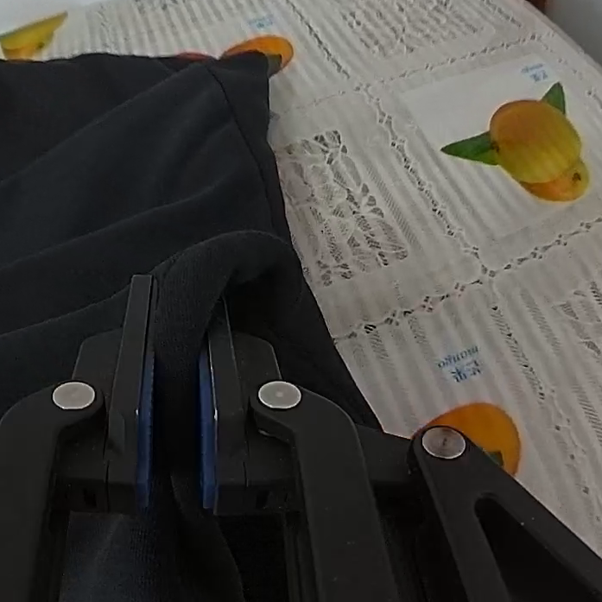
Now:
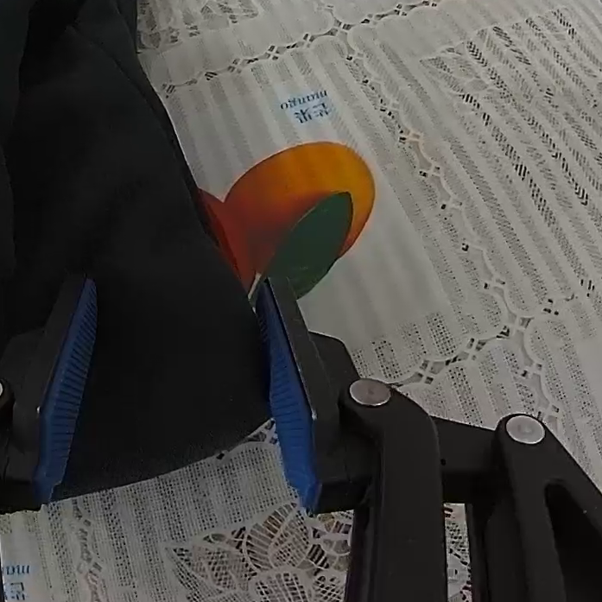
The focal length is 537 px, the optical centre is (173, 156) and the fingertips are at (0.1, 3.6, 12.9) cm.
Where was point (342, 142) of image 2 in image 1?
[493, 401]
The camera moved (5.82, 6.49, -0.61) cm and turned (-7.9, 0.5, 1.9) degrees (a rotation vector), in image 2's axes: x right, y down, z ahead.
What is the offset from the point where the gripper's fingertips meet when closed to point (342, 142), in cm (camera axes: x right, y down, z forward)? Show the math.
Same point in image 1: (493, 401)
Lens distortion: too large to triangulate
Depth by eye ≈ 16.5 cm
Right of the camera ≈ 5.4 cm
Down from the camera ≈ -0.5 cm
Offset = (right, down, depth) - fingertips = (5.4, -0.5, 16.5) - (0.1, 3.6, 12.9) = (5.3, -4.1, 3.6) cm
Between the fingers? no
